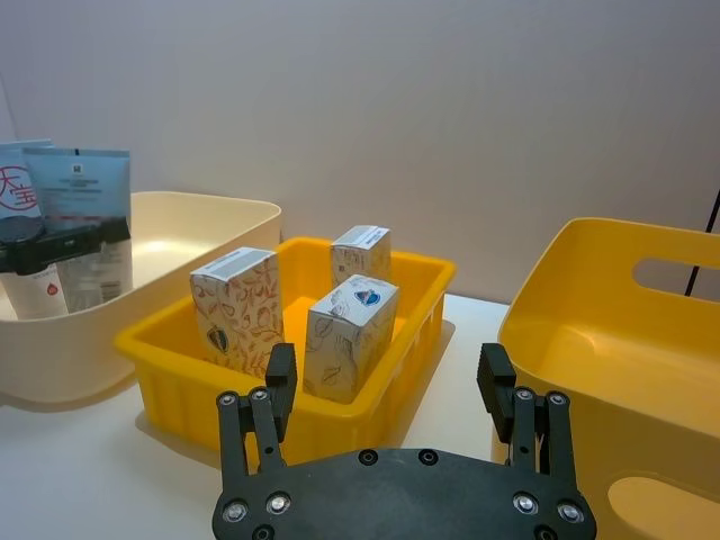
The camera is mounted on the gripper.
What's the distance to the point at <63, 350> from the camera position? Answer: About 30.3 centimeters.
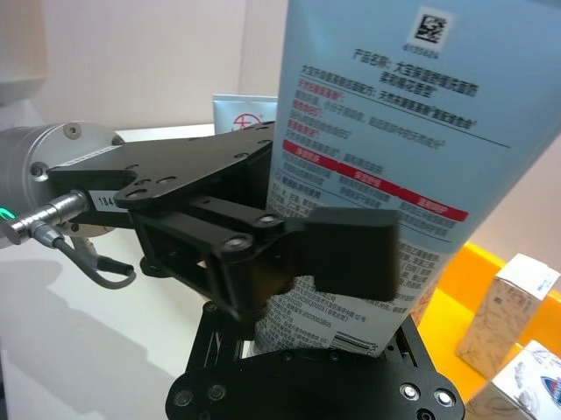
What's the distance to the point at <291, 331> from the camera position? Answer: About 12.6 centimeters.
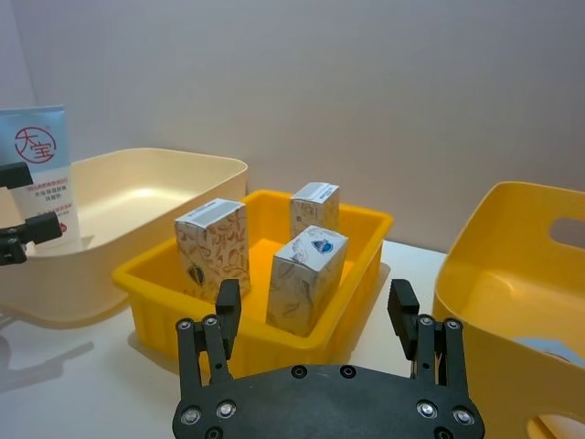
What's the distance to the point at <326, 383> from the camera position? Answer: About 11.7 centimeters.
